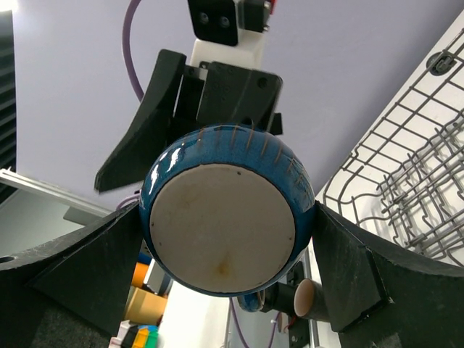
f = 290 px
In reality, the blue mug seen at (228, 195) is 7cm wide.
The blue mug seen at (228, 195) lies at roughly 11cm from the camera.
